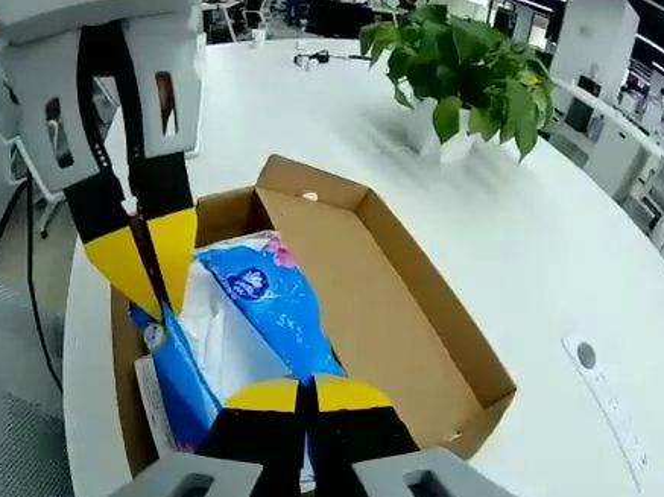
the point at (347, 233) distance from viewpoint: 36.2 centimeters
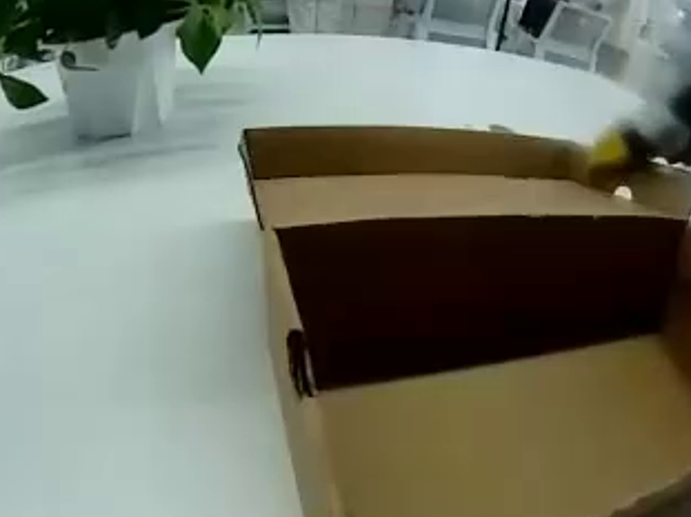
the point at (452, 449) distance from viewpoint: 21.5 centimeters
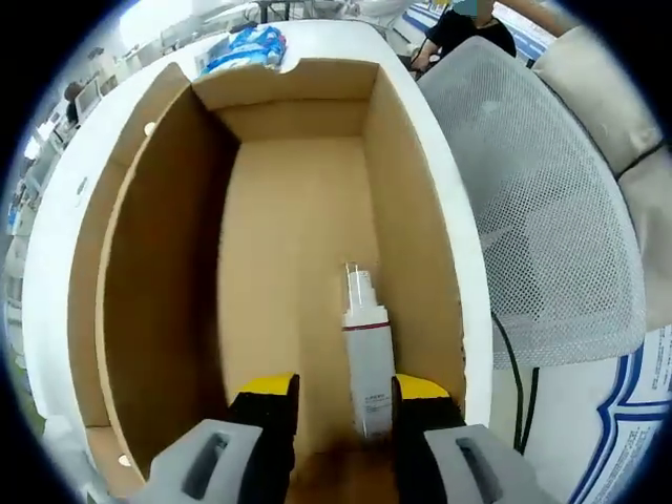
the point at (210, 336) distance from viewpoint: 13.6 centimeters
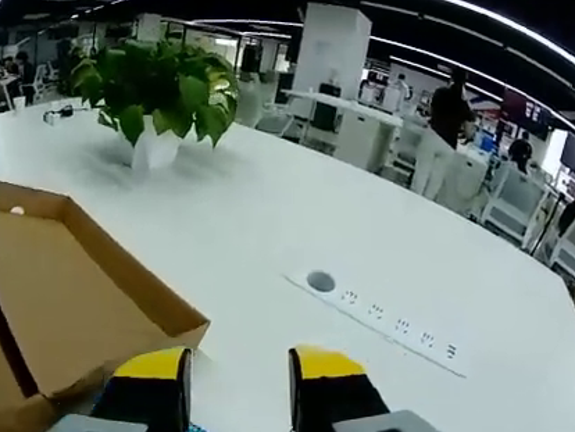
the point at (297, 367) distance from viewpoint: 9.1 centimeters
